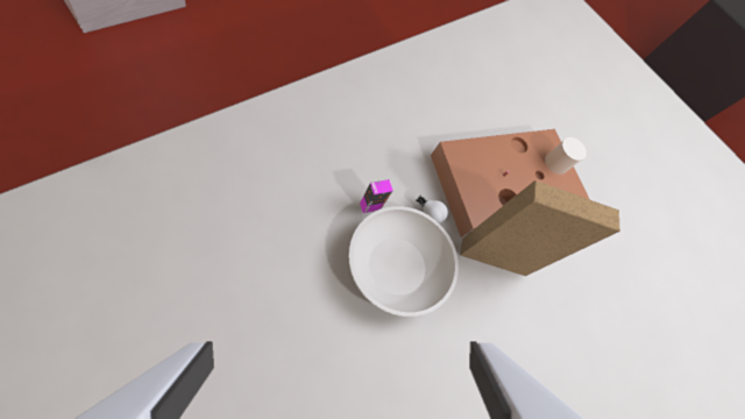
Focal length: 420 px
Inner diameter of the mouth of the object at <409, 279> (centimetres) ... 11.4
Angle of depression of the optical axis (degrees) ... 62
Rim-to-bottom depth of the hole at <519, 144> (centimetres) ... 0.7
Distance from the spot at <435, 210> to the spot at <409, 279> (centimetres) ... 8.7
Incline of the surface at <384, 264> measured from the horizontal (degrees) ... 0
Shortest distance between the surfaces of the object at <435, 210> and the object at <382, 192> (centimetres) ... 4.1
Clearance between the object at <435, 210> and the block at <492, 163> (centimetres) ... 1.4
